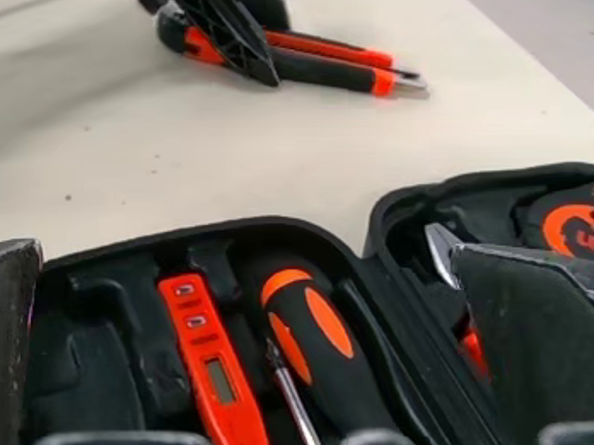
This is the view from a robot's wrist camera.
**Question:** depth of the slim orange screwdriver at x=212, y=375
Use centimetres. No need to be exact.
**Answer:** Approx. 22 centimetres

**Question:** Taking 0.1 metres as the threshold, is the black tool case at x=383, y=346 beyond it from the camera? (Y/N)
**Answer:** Y

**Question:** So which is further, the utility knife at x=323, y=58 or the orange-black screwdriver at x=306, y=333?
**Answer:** The utility knife

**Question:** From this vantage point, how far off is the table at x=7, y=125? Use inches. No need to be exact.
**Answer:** Approx. 12 inches

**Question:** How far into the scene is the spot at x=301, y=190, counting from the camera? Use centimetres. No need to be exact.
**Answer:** Approx. 31 centimetres

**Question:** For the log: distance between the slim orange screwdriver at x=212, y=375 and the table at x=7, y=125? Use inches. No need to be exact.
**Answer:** Approx. 7 inches

